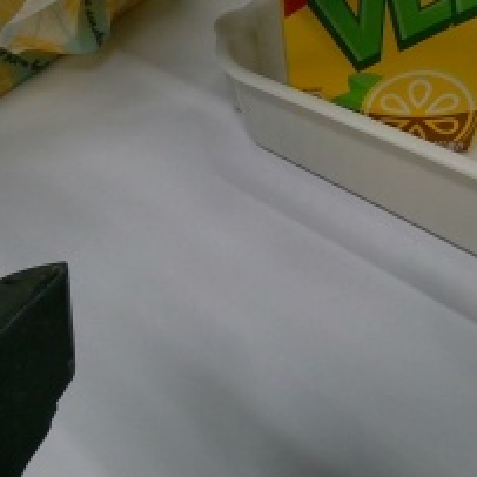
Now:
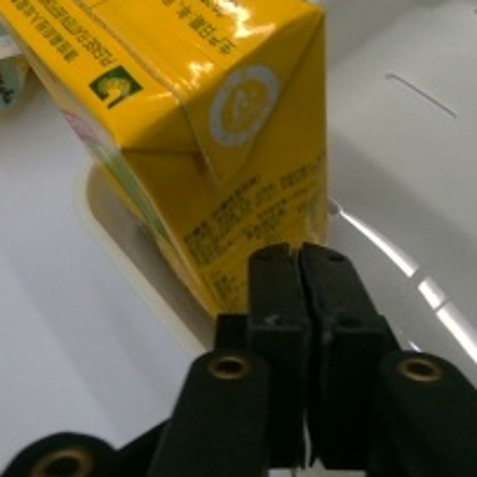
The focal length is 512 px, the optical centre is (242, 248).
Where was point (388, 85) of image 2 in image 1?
out of view
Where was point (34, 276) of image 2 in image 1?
[163, 174]
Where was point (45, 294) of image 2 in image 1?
[181, 185]
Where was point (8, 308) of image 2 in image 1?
[146, 203]
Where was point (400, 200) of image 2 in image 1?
out of view
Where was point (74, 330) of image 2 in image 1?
[219, 205]
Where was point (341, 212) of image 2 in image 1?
hidden
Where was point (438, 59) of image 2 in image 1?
out of view
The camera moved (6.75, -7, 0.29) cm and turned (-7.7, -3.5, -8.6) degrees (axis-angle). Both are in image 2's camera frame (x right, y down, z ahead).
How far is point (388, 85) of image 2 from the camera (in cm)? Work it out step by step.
Match in image 1: out of view, so can't triangulate
Estimated depth ≈ 21.1 cm
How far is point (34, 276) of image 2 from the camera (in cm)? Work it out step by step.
Match in image 1: (163, 174)
Lens distortion: small
Corrected for the turn = (163, 174) rotated by (7.7, 3.5, 8.6) degrees = (210, 94)
Shift in y = 94 - 276 = -182 px
Pixels from centre = 94 - 248 = -154 px
Depth = (focal length × move down - pixels from centre × move ahead) / shift = (512 × (-7) - (-154) × 0.29) / (-182) = (-3584 - (-44.66)) / (-182) = -3539.34 / (-182) = 19.4 cm
